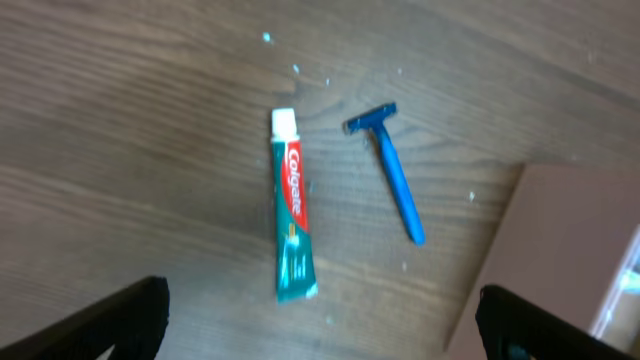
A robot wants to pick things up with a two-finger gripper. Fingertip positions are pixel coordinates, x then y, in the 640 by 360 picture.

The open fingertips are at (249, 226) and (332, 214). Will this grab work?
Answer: Yes

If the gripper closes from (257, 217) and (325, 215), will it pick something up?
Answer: Yes

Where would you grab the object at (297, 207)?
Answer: [[261, 211], [320, 209]]

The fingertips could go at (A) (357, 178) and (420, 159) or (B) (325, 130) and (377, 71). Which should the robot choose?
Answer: A

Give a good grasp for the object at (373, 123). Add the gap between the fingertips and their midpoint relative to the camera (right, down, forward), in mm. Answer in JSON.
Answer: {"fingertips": [[373, 184], [414, 172]], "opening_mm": 36, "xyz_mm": [58, -2, 261]}

